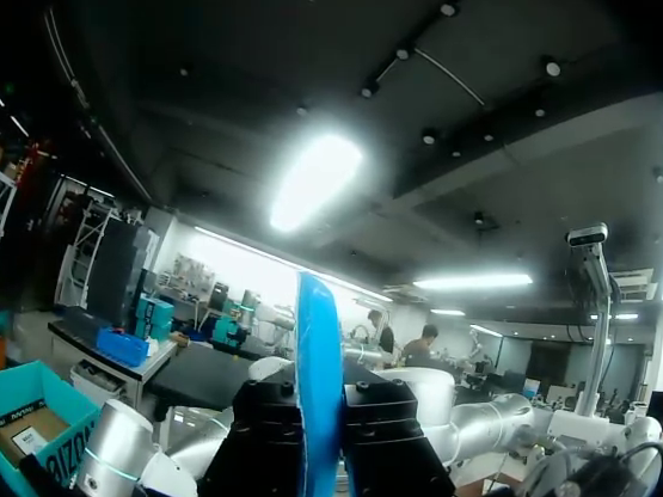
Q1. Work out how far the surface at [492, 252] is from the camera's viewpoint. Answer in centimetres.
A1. Somewhere near 335.0 centimetres.

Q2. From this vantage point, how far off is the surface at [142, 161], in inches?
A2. Depth: 125.3 inches.

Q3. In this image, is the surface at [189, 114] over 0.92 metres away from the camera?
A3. yep

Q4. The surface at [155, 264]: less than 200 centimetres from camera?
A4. nope

